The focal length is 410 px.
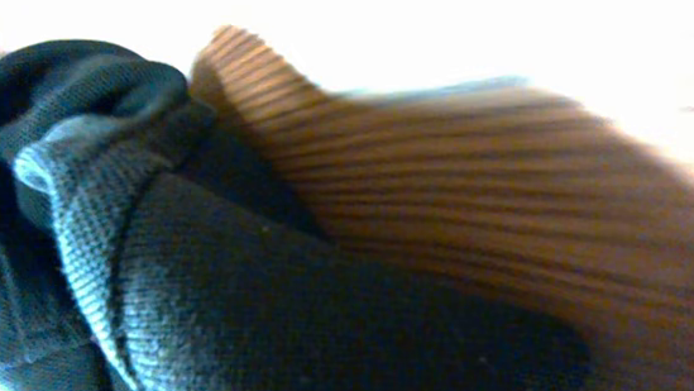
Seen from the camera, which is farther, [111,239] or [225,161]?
[225,161]

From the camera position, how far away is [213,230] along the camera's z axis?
0.065m

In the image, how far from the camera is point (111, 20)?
155 mm

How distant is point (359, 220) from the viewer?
85 mm

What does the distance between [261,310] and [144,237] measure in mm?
22

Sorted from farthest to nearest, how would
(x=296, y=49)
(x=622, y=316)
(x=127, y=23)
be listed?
(x=127, y=23) > (x=296, y=49) > (x=622, y=316)

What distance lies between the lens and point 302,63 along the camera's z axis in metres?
0.081

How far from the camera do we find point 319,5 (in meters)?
0.072

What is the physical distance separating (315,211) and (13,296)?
0.065m

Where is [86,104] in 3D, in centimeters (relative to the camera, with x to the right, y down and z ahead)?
(-5.8, -2.0, 9.0)

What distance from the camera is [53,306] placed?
3.43 inches

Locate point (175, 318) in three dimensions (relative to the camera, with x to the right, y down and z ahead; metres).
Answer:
(-0.023, 0.017, 0.056)

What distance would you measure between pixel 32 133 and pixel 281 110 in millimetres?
53

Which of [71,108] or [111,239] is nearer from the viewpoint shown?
[111,239]

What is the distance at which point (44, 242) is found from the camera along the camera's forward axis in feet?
0.297

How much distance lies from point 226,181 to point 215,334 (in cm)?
4.3

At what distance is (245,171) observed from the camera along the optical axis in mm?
95

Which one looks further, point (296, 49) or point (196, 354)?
point (296, 49)

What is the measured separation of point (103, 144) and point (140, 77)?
2.8 centimetres

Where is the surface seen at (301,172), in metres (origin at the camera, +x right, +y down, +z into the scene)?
(-0.010, -0.005, 0.094)

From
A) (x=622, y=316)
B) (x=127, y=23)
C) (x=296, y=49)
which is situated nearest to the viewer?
(x=622, y=316)

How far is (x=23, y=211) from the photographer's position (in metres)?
0.089

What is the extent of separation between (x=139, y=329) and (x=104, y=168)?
0.031 m
